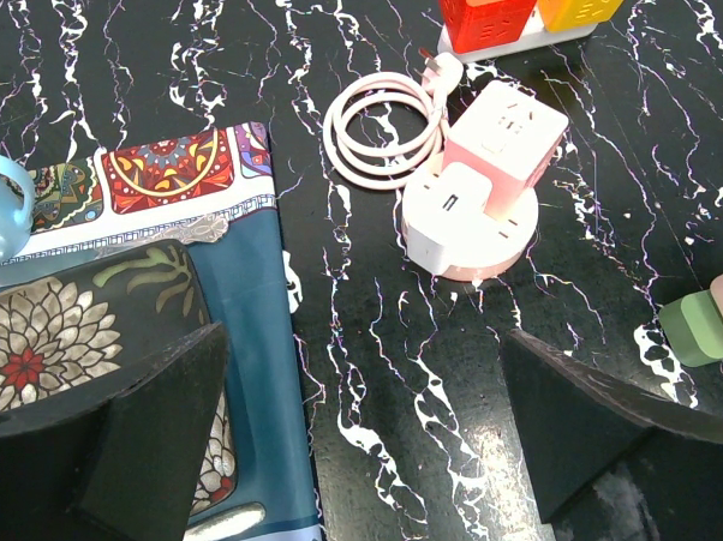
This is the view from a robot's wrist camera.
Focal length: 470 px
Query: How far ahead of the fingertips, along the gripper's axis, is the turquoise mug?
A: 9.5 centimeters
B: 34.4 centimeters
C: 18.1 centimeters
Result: C
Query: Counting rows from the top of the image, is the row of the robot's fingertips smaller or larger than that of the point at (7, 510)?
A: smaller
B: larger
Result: A
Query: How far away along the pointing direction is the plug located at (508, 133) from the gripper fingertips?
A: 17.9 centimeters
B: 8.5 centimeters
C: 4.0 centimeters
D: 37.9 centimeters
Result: A
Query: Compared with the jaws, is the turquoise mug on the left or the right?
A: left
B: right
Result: A
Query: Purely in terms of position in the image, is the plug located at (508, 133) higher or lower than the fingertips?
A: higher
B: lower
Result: A
